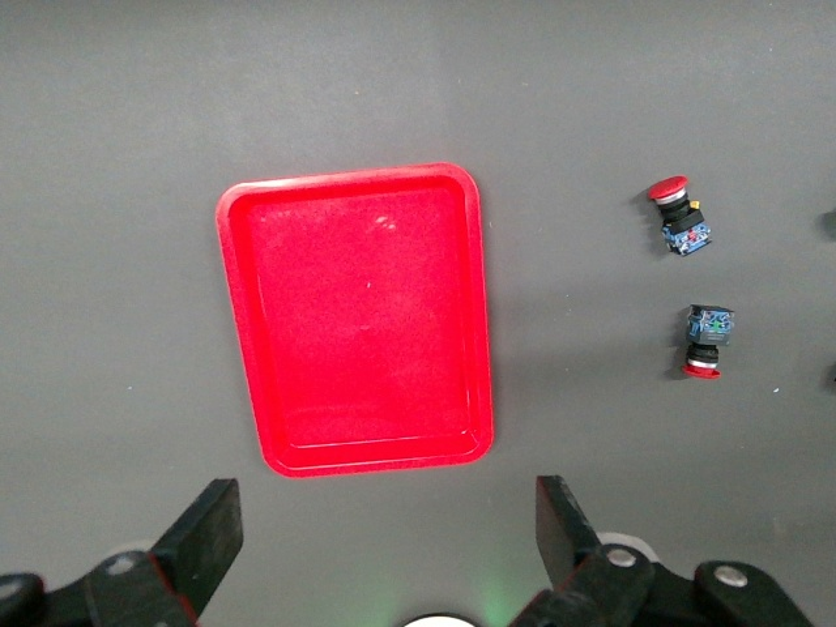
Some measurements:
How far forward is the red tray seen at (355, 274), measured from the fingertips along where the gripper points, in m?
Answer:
around 0.388 m
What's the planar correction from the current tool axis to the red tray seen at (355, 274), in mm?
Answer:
61 mm to the left; 76 mm up
